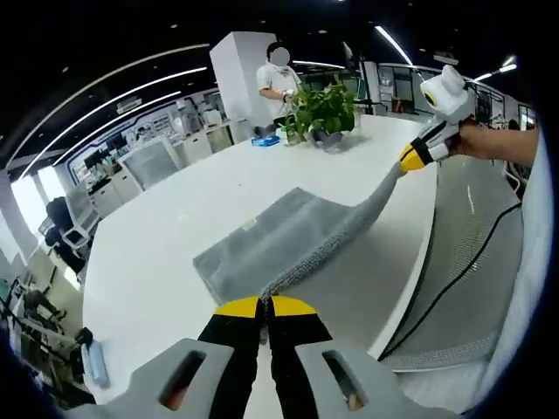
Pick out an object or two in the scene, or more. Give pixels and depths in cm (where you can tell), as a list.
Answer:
- grey towel [284,240]: 37.2 cm
- grey mesh chair [472,253]
- round white table [175,227]: 51.4 cm
- potted green plant [323,109]: 72.7 cm
- person [278,74]: 152.8 cm

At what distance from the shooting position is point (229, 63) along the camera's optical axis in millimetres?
2693

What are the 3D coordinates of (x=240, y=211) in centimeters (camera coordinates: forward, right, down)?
(50.7, -8.6, -0.2)

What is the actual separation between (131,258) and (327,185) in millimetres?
633

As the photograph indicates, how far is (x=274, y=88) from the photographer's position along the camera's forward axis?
159.4 cm

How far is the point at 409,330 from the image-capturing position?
0.518 feet

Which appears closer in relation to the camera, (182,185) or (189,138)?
(182,185)

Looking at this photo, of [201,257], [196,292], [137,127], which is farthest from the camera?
[137,127]

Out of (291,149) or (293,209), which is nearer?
(293,209)

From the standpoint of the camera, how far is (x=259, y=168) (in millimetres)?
740

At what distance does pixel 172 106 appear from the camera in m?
5.328

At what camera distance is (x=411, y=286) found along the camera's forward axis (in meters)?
0.222

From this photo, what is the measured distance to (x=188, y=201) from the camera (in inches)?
25.23

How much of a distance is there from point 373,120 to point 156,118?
6888 millimetres

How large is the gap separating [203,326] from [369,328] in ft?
0.839

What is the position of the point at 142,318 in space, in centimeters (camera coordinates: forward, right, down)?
(26.3, -26.3, 21.5)

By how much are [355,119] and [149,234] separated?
1020 millimetres

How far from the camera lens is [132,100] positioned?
13.668 ft
